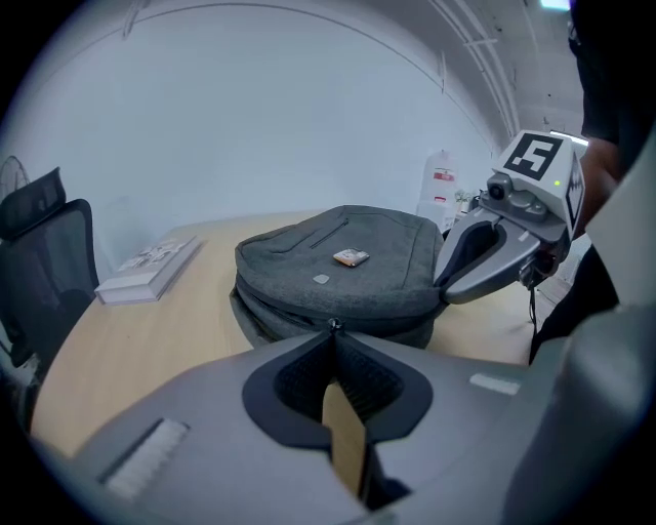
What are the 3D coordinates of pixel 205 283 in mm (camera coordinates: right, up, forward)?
(-221, -42, 232)

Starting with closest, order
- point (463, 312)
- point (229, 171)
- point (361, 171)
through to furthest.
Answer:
point (463, 312)
point (229, 171)
point (361, 171)

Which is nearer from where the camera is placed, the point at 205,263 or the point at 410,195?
the point at 205,263

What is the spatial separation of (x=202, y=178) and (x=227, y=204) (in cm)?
17.7

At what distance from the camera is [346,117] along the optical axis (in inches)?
28.67

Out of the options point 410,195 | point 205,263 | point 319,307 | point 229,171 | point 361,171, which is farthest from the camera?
point 410,195

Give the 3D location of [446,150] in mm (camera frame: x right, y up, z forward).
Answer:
(1272, 1195, 1231)

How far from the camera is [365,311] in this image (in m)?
0.127

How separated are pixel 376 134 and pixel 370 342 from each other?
1.221 metres

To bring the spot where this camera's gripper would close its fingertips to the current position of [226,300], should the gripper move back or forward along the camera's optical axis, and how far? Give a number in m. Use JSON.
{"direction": "forward", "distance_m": 0.092}

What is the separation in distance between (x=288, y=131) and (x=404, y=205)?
3.522 ft

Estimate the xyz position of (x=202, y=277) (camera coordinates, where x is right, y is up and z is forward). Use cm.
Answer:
(-24.3, -3.4, 24.7)

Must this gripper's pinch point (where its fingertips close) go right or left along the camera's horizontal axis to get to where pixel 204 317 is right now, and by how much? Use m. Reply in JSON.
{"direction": "left", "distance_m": 0.176}

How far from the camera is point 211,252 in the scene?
340 millimetres

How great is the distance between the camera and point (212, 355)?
0.126m

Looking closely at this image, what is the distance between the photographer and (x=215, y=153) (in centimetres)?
54.6

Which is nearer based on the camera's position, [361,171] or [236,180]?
[236,180]

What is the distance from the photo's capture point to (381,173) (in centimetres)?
101.1

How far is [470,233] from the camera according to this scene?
130 mm

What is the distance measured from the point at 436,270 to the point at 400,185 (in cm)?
126.2

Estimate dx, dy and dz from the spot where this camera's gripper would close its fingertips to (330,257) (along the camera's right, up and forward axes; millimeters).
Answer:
(-6, 57, 166)

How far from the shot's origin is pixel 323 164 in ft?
2.659

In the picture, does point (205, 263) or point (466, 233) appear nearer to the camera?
point (466, 233)

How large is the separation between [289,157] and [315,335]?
878 millimetres

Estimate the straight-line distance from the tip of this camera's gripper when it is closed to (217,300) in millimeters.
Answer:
198

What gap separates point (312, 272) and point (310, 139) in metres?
0.824

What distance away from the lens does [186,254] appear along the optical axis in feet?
0.964
